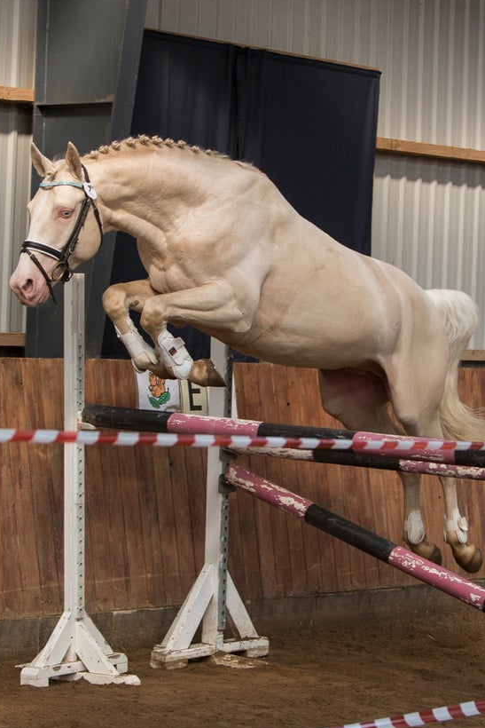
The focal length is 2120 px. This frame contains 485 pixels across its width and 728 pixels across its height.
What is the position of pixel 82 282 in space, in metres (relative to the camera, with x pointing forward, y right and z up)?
(9.97, -0.75, 0.38)

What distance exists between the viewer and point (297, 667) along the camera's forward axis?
36.2 feet

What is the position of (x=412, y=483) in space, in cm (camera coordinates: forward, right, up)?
(1129, 91, -64)

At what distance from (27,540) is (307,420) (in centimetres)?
296

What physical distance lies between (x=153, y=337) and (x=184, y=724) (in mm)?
1576

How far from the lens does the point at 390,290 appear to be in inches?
385

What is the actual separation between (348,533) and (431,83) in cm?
1136

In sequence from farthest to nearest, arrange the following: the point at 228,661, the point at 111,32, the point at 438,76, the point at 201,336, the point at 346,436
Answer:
the point at 438,76 > the point at 201,336 > the point at 111,32 > the point at 228,661 > the point at 346,436

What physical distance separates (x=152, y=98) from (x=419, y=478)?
5.33m

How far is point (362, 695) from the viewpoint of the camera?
982 centimetres

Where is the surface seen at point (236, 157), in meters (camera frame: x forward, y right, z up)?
(16.86, -0.05, 1.64)

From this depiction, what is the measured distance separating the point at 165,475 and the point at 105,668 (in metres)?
2.06

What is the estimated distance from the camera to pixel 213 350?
11070 millimetres

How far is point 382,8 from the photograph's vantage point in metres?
19.1

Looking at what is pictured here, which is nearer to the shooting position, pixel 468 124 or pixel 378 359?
pixel 378 359

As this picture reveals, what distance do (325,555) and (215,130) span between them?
15.0 ft

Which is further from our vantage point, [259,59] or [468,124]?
[468,124]

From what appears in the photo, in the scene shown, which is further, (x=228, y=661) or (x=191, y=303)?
(x=228, y=661)

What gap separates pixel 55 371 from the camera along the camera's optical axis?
11.2 m

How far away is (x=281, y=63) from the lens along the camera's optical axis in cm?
1718

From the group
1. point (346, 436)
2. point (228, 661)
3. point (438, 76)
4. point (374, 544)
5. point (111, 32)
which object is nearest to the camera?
point (346, 436)

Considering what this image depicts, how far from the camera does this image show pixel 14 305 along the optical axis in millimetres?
15775

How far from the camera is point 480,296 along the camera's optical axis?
2078cm
